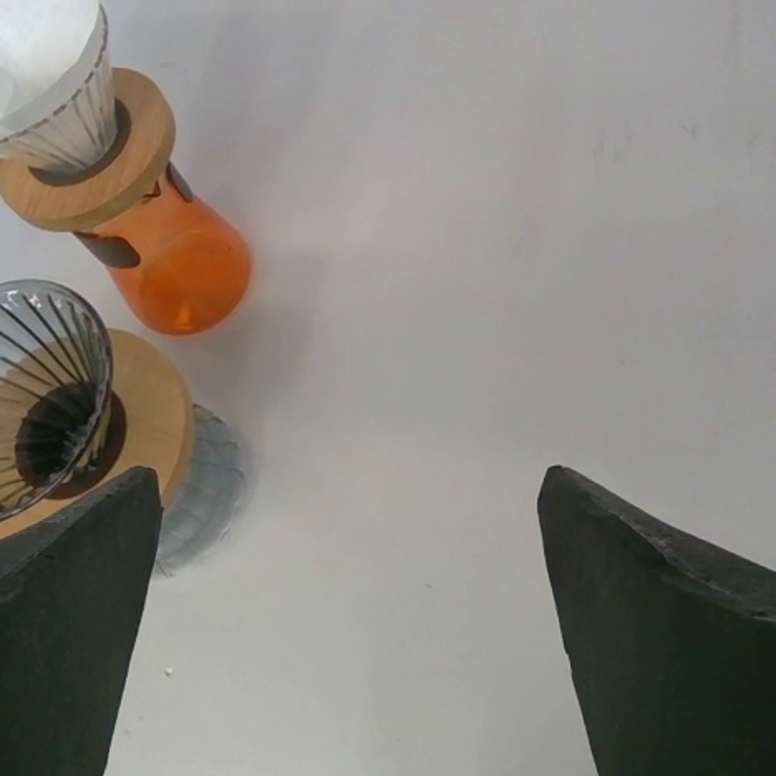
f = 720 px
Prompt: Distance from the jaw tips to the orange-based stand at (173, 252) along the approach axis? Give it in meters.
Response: 0.252 m

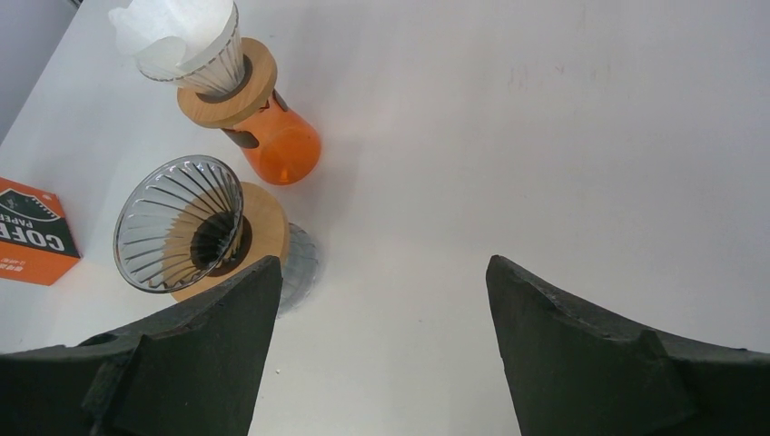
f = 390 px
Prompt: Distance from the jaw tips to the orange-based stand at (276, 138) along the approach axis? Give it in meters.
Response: 0.246 m

